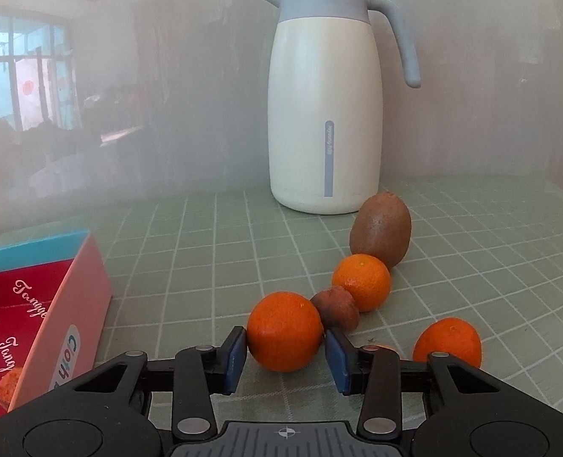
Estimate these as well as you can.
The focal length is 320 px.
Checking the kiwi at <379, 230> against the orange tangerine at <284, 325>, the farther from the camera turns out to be the kiwi.
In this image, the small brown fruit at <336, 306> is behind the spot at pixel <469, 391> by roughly ninety-eight millimetres.
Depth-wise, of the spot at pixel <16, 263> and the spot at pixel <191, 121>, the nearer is the spot at pixel <16, 263>.
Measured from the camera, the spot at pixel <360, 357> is ninety-nine millimetres away.
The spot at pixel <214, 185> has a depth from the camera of four hundred thirty-one millimetres.
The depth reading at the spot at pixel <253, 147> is four hundred seventeen millimetres.
